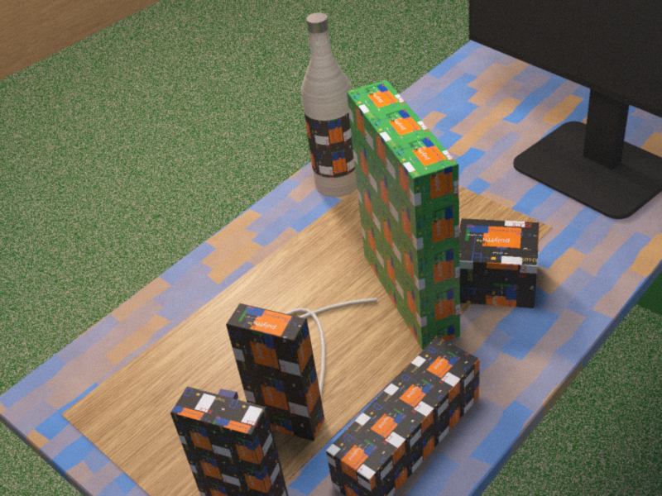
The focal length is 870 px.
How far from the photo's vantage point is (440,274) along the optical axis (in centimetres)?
108.4

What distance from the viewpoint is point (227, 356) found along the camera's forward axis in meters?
1.19

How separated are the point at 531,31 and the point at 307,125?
1.237 feet

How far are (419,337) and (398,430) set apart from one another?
19.6 cm

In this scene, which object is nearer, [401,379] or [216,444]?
[216,444]

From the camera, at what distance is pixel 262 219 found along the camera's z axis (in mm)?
1405

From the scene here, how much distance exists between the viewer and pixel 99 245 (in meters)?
2.51

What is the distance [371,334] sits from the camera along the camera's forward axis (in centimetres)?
119.5

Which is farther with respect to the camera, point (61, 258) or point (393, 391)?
point (61, 258)

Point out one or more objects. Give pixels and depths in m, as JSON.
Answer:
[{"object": "bottle", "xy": [328, 115], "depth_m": 1.322}, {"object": "box", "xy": [278, 368], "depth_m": 0.997}]

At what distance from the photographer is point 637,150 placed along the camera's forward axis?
1.42m

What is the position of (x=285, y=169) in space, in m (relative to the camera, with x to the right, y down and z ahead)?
(-0.139, -0.241, 2.688)

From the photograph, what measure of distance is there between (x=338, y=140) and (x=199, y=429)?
58.8 centimetres

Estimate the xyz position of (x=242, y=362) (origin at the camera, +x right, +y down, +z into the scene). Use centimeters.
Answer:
(-10.4, 13.3, 101.8)

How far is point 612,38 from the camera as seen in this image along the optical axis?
1.25 metres

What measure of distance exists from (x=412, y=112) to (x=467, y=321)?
0.31 meters

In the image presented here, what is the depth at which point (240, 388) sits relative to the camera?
1.15 m

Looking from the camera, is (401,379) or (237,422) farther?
(401,379)
